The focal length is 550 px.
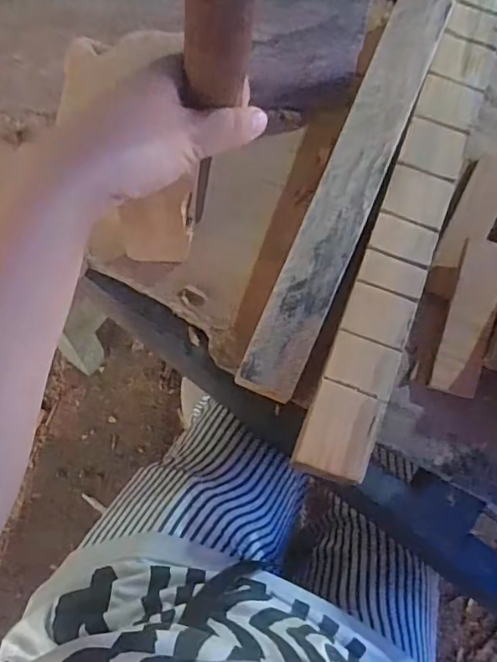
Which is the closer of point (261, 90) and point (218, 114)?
point (218, 114)

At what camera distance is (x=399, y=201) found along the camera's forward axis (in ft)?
1.722

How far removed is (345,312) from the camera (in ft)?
1.596

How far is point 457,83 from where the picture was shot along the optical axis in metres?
0.579

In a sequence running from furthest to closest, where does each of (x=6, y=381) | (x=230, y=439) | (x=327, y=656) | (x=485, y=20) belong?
(x=485, y=20)
(x=230, y=439)
(x=327, y=656)
(x=6, y=381)

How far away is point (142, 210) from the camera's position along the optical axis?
0.454 meters

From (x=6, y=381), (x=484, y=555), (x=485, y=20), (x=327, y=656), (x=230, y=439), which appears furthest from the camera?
(x=485, y=20)

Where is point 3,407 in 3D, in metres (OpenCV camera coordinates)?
(-0.131, 0.042, 0.290)

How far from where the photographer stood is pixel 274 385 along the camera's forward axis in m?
0.466

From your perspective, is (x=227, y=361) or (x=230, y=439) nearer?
(x=227, y=361)

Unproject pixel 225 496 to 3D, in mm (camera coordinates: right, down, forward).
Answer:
(-22, 158, 504)

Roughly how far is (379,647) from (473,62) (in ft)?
1.837

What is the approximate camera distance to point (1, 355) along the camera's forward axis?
11.24 inches

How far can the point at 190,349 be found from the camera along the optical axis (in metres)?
0.504

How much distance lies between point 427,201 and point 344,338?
0.151 meters

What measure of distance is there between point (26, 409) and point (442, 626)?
1.100 meters

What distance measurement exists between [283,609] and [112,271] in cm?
33.0

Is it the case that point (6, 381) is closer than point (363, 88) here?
Yes

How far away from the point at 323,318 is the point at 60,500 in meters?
0.803

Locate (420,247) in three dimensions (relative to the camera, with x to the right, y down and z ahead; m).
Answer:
(0.152, -0.069, 0.513)

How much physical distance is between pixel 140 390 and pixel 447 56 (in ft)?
2.597

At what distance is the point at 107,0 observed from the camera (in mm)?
495

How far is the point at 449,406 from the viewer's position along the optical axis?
501 millimetres
